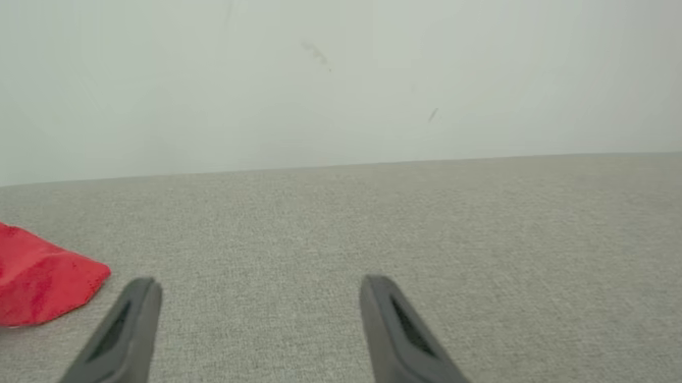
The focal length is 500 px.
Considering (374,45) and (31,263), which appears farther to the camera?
(374,45)

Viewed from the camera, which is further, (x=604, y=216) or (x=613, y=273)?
(x=604, y=216)

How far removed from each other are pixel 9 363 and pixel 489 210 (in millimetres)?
340

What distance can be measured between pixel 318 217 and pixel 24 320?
211 millimetres

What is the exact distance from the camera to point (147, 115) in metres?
0.621

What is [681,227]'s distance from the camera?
39.6 cm

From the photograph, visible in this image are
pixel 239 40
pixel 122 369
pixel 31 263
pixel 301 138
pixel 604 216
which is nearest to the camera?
pixel 122 369

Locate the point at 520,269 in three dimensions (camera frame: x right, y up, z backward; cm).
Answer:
(10.9, -4.9, -32.8)

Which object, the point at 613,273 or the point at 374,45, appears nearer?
the point at 613,273

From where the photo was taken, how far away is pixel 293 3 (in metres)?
0.615

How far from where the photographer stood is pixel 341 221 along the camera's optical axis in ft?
1.215

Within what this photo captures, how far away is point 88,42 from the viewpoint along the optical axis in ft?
1.874

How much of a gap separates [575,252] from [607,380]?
4.45 inches

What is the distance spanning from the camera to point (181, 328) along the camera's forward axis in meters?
0.254

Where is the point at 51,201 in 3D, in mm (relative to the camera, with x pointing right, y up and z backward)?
(-252, -6, -401)

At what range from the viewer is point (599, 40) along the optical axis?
2.395ft

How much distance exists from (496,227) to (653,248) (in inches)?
3.88

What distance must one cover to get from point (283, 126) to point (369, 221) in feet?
1.094

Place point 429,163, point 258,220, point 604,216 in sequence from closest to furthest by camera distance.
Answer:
1. point 258,220
2. point 604,216
3. point 429,163

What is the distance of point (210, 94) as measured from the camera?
0.631 m

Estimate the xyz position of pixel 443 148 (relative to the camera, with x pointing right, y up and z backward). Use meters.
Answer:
(0.138, 0.057, -0.740)

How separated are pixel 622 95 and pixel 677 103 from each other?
0.093 metres

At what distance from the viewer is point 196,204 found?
397mm
